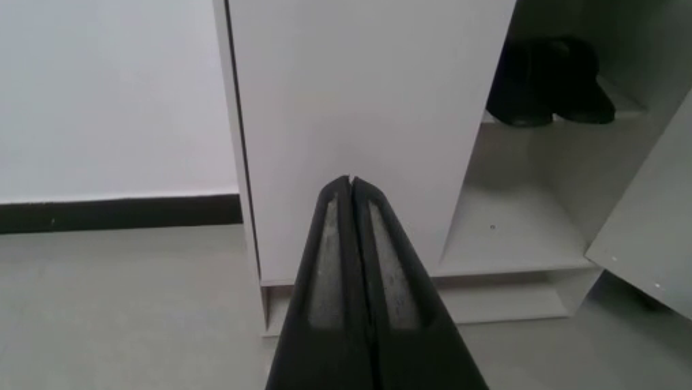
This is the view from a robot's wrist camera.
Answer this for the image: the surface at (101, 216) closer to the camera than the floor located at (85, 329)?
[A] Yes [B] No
[B] No
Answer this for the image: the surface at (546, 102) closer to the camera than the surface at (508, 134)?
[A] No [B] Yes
[B] Yes
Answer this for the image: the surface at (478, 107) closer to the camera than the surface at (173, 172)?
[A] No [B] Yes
[B] Yes
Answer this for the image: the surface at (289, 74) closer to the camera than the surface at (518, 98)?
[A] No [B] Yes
[B] Yes
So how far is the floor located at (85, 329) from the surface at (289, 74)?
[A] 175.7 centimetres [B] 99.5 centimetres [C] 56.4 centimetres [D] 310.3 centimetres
[C] 56.4 centimetres
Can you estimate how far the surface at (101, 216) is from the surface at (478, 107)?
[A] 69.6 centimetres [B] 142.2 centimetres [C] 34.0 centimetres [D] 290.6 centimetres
[A] 69.6 centimetres
